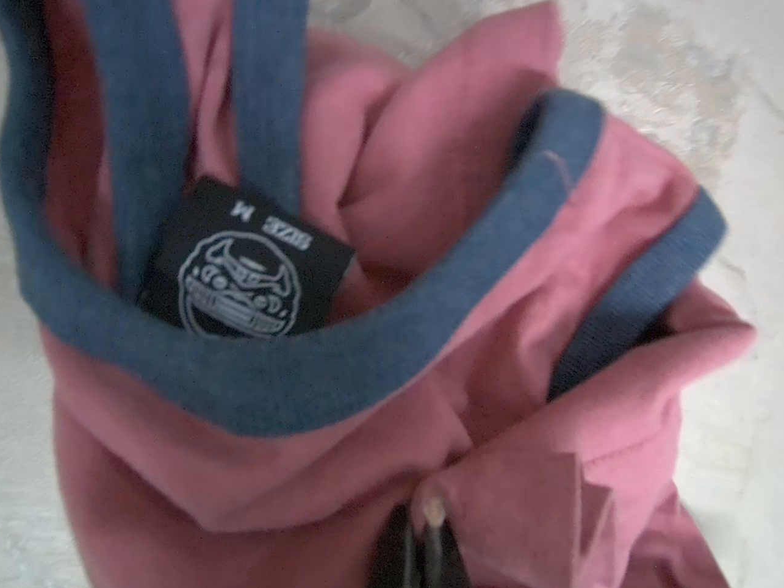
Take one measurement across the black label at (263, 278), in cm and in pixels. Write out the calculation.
Real size ≈ 4.1 cm
Endpoints: (163, 234), (328, 307)
Size in the image = √((328 - 163)² + (307 - 234)²) = 180 px
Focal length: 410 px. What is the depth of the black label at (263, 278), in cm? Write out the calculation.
Depth = focal length · real size / size in the image = 410 · 4.1 / 180 = 9.3 cm
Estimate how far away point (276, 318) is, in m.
0.096
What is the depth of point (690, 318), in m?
0.119
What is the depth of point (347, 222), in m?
0.113
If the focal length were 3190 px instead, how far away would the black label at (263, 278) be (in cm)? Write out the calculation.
Depth = focal length · real size / size in the image = 3190 · 4.1 / 180 = 72.7 cm
